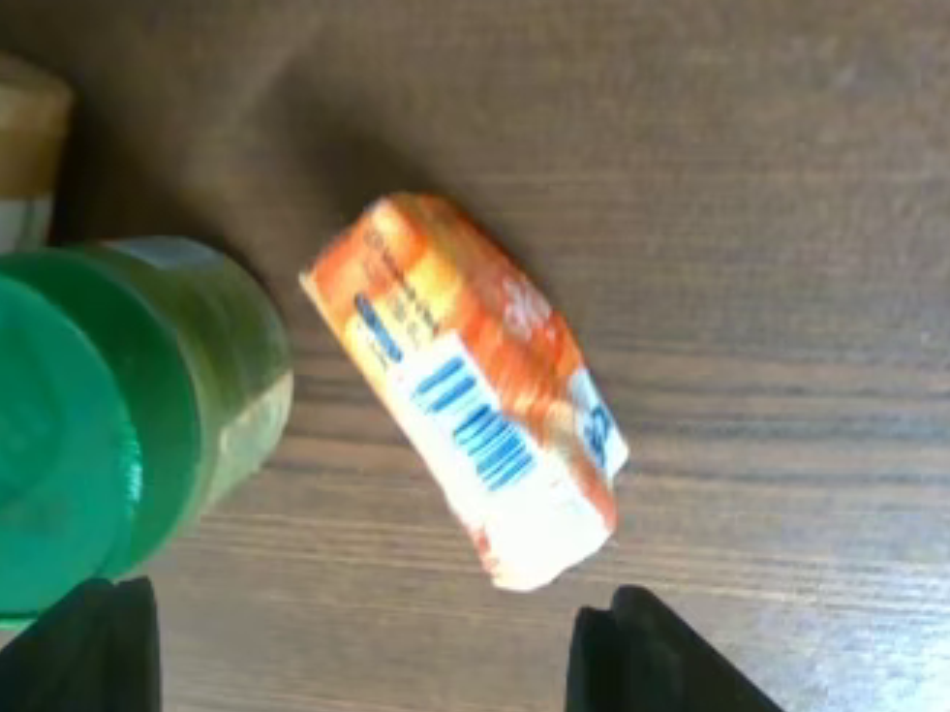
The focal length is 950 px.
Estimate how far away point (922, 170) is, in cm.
19.6
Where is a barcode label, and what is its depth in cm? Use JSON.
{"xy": [443, 385], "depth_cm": 17.3}
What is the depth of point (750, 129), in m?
0.203
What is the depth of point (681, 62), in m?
0.205
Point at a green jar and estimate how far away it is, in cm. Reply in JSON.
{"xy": [56, 408], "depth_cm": 16.1}
